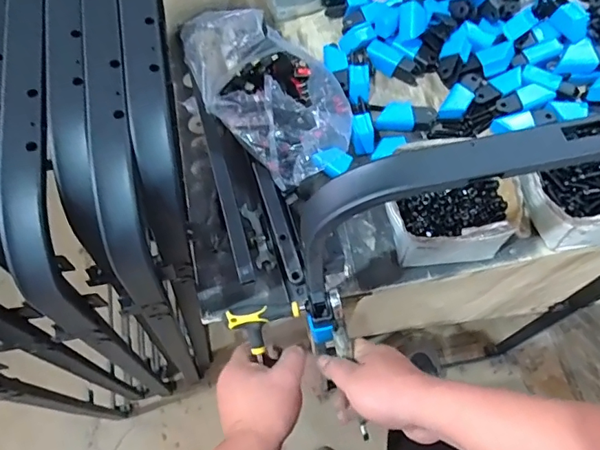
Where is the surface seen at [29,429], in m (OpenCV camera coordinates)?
(-0.671, 0.509, 1.193)

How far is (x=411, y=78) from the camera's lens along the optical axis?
73.8 cm

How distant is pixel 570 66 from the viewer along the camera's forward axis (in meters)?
0.707

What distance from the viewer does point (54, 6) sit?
16.71 inches

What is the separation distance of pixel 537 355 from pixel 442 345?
246 mm

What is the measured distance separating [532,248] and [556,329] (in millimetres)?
819

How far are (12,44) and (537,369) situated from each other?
4.350 feet

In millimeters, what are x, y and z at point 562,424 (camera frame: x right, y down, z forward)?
(183, 139, 334)

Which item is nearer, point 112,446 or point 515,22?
point 515,22

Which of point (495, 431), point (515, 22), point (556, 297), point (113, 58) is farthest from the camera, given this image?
point (556, 297)

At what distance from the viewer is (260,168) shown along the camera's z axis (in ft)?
2.182

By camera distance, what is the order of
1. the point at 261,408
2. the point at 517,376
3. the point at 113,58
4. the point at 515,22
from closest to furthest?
1. the point at 113,58
2. the point at 261,408
3. the point at 515,22
4. the point at 517,376

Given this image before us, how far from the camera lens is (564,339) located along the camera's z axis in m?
1.294

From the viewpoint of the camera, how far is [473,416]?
375 millimetres

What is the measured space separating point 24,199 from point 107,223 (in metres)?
0.062

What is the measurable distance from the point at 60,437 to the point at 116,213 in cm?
112.4

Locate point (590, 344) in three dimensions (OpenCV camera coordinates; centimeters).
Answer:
(78.4, 32.2, 129.4)

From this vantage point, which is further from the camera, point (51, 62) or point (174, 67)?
point (174, 67)

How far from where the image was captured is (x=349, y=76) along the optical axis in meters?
0.713

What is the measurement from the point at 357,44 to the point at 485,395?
55.5 cm

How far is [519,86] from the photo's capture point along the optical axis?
2.299ft

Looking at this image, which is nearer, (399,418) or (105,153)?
(105,153)

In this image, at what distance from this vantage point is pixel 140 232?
377 mm
